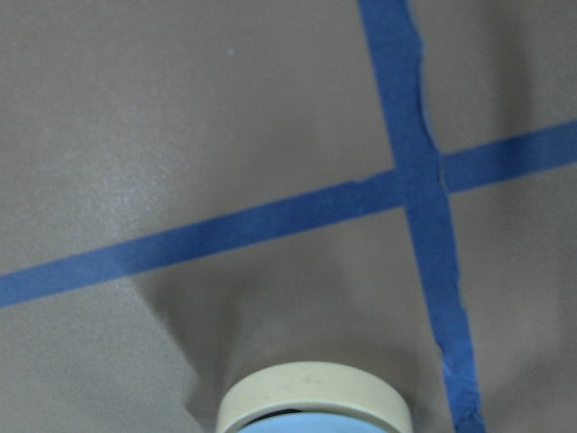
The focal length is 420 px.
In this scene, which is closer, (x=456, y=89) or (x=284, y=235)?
(x=456, y=89)

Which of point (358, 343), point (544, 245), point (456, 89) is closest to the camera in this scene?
point (456, 89)

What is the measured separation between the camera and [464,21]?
0.088m

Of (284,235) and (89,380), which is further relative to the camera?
(89,380)

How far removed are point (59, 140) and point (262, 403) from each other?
9.3 cm

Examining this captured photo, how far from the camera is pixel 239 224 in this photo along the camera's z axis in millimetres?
116

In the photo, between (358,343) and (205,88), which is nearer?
(205,88)

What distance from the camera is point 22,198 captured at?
0.376ft

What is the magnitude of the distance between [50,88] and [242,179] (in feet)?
0.163

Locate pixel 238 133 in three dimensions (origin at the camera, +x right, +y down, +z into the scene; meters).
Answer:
(-0.012, -0.021, 0.103)

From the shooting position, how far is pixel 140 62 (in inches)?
3.72

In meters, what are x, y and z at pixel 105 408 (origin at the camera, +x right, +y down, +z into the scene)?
(-0.071, 0.074, 0.162)

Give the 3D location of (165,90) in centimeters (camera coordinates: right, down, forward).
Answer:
(-2.9, -3.0, 9.8)

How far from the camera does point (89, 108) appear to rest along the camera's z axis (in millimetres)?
100

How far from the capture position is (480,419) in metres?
0.154

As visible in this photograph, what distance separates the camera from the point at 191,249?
121 mm

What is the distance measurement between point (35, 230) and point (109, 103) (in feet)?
0.156

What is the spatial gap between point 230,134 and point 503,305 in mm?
96

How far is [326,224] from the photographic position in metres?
0.115

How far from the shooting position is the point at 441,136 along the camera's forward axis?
0.101 meters

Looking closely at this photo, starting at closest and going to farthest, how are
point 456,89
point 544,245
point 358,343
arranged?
point 456,89, point 544,245, point 358,343

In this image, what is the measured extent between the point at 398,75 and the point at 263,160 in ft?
0.123
